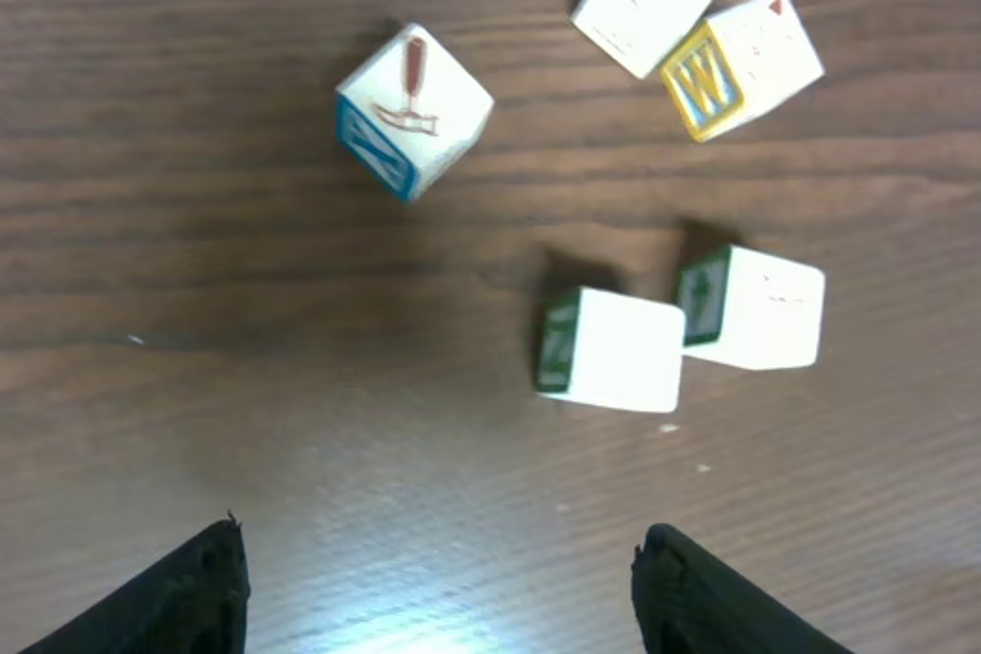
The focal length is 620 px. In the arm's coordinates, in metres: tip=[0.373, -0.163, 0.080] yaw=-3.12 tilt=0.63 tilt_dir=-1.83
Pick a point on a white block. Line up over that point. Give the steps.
White block: at (750, 294)
Spot straight below the gripper: (376, 497)
Gap right in the image ~ 0.104 m
Gap up in the image ~ 0.060 m
Image right, in the arm's axes = (cos(yaw), sin(yaw)) = (cos(-3.12), sin(-3.12)) = (-1.000, -0.022)
Image up, in the arm's axes = (-sin(yaw), cos(yaw)) = (0.022, -1.000)
Move = gap right * image right + gap up * image up = 0.104 * (-1.000, -0.022) + 0.060 * (0.022, -1.000) = (-0.103, -0.062) m
Goal = tip + move = (0.373, -0.163) + (-0.103, -0.062) = (0.270, -0.225) m
Distance to move = sqrt((-0.103)**2 + (-0.062)**2) = 0.120 m
Already lined up (within 0.02 m)? 0.120 >= 0.02, so no
